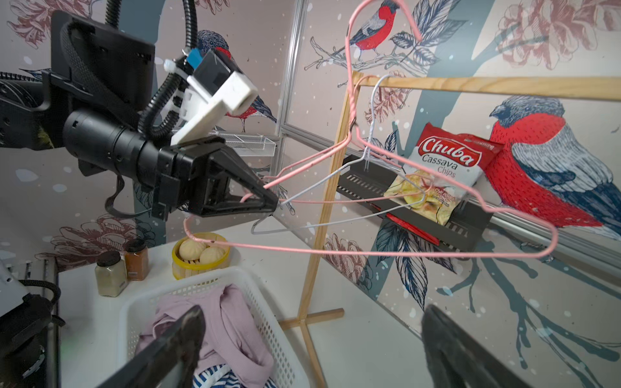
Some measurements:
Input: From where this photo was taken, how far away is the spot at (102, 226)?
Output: It's 67.7cm away.
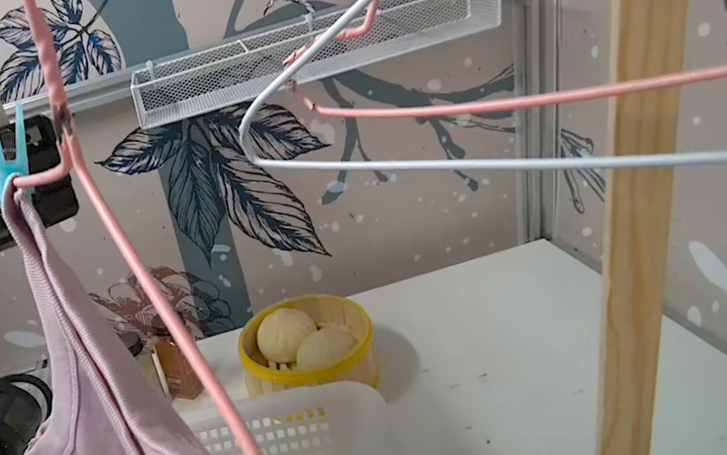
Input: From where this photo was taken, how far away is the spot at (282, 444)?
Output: It's 54.1cm away.
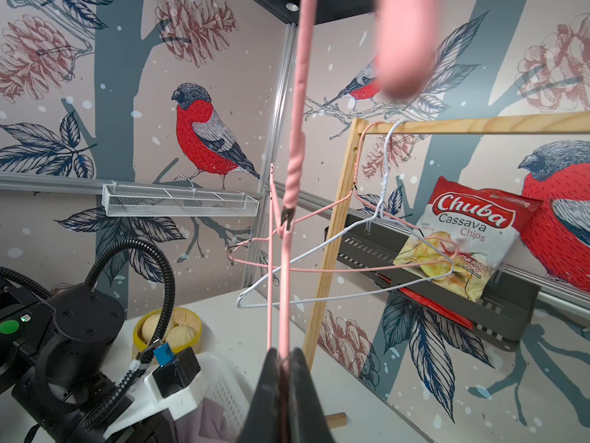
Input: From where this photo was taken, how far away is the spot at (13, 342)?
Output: It's 23.1cm away.
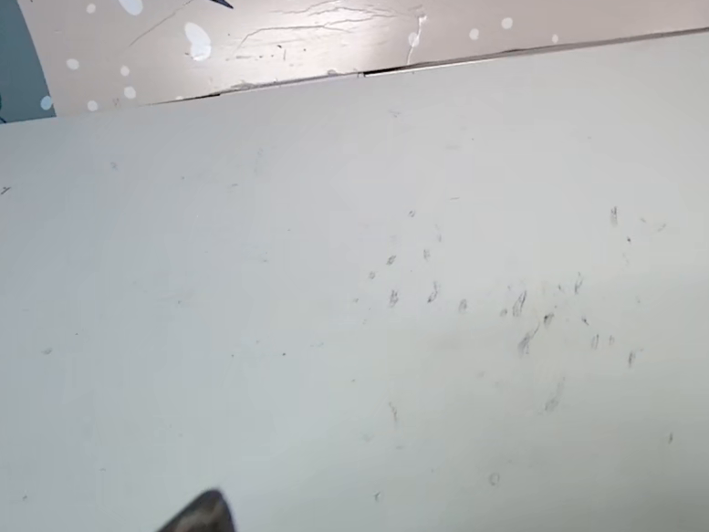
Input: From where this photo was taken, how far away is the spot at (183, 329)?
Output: It's 31.7cm away.
